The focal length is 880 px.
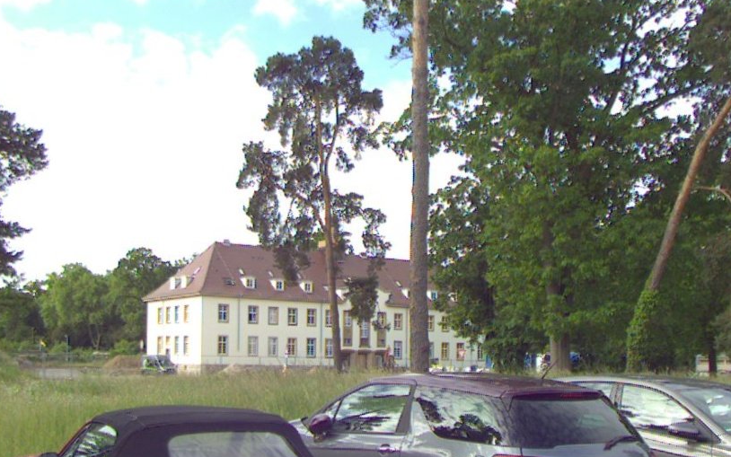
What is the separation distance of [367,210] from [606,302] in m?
17.4

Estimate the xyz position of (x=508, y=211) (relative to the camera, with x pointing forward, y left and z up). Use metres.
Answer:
(48.33, -7.48, 0.77)

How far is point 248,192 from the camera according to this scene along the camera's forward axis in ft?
183

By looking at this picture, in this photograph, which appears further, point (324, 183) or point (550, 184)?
point (324, 183)

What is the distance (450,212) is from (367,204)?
16.9m

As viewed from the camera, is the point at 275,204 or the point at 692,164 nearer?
the point at 692,164

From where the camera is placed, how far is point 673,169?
4829cm

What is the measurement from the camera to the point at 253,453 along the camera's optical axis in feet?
17.0

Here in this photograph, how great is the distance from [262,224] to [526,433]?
5100cm

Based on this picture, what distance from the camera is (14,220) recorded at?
46853mm

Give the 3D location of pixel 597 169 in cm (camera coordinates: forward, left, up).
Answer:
(4915, -1221, 287)

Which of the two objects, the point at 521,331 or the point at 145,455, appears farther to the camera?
the point at 521,331

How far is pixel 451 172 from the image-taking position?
73.5 m

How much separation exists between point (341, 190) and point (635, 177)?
17771mm

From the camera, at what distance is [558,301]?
45492 mm

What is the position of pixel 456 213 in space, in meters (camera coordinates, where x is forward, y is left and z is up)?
(73.00, -7.16, 1.08)

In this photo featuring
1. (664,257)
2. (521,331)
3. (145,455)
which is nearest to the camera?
(145,455)

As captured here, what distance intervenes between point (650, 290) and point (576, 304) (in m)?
3.42

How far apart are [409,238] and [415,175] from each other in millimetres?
1485

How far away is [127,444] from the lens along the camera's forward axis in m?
4.68

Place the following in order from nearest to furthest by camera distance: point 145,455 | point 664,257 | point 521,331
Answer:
point 145,455 → point 664,257 → point 521,331

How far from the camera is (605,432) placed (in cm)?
623

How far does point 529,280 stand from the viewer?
45.9m
